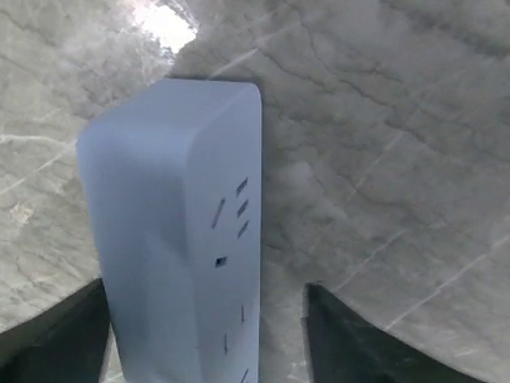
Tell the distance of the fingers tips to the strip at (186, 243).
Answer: About 5 centimeters from the strip at (186, 243).
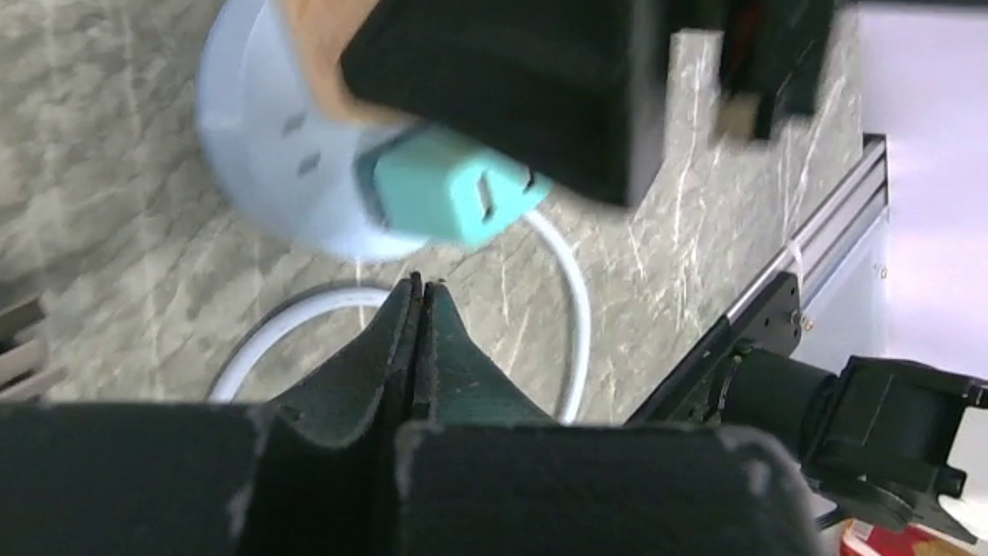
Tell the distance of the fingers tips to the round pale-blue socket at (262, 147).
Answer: About 7 centimeters from the round pale-blue socket at (262, 147).
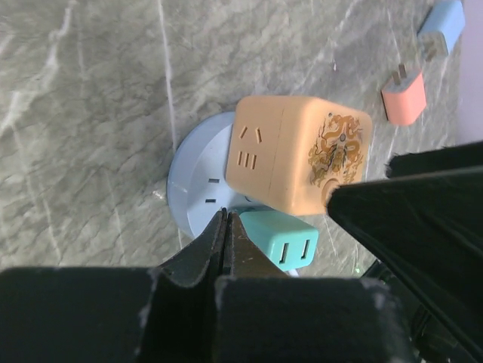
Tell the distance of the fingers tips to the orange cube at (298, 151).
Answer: About 5 centimeters from the orange cube at (298, 151).
